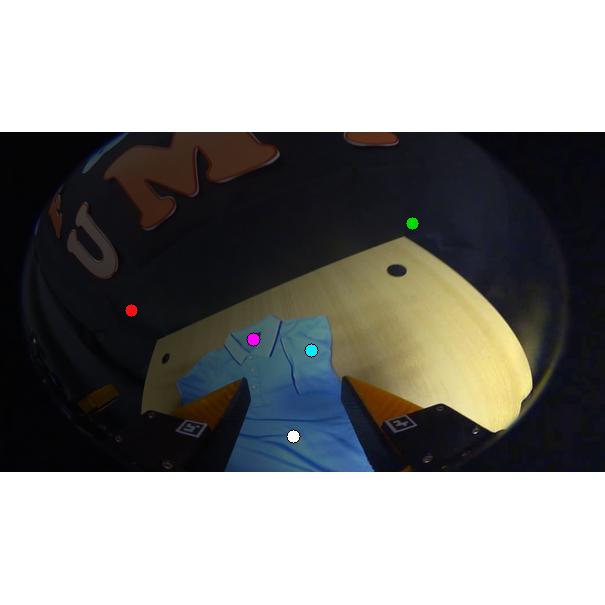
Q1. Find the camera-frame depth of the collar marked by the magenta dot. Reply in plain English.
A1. The camera sees the collar marked by the magenta dot at a depth of 43 centimetres.

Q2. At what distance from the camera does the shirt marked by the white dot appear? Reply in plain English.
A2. In this image, the depth of the shirt marked by the white dot is roughly 24 centimetres.

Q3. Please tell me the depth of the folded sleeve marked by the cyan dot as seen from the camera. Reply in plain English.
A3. From where the picture was taken, the folded sleeve marked by the cyan dot is about 36 centimetres away.

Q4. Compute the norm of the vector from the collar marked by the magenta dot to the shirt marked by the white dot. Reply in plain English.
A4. The distance of the collar marked by the magenta dot from the shirt marked by the white dot is about 28 centimetres.

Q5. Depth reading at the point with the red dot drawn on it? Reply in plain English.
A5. Along the camera's viewing axis, the point with the red dot drawn on it is 44 centimetres out.

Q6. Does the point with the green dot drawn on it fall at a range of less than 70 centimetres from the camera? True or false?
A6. true

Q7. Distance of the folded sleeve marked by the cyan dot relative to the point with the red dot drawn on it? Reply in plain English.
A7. Measured in 3D, the distance from the point with the red dot drawn on it to the folded sleeve marked by the cyan dot is 63 centimetres.

